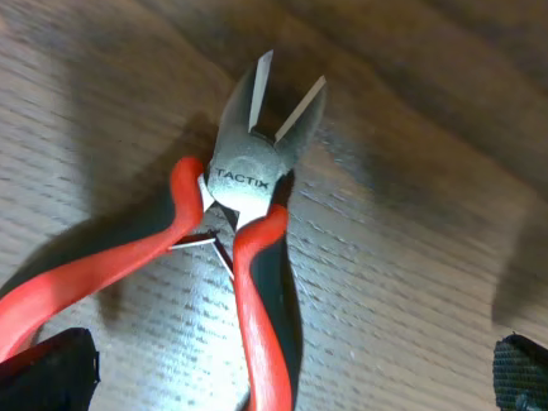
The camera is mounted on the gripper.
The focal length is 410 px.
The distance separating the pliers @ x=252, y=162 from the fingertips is 4.7 cm.
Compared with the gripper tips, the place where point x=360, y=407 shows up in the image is lower.
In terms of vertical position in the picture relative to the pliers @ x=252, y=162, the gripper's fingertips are further down.
